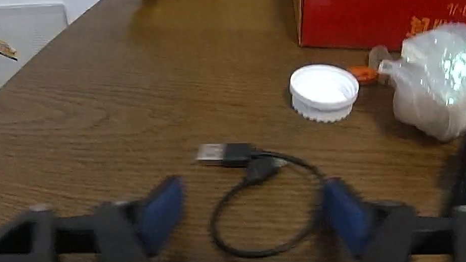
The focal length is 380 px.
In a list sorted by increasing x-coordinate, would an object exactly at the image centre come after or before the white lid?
Before

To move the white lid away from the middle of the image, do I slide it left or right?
Right

